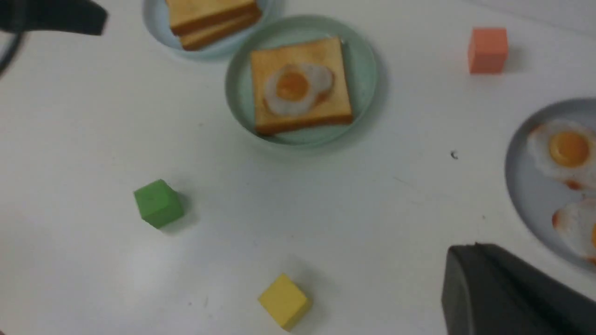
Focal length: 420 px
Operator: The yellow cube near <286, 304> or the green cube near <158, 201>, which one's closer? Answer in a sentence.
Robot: The yellow cube is nearer.
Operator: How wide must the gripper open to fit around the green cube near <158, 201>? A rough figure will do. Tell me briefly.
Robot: About 43 mm.
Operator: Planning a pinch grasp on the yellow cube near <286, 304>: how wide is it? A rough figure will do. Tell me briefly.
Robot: 43 mm
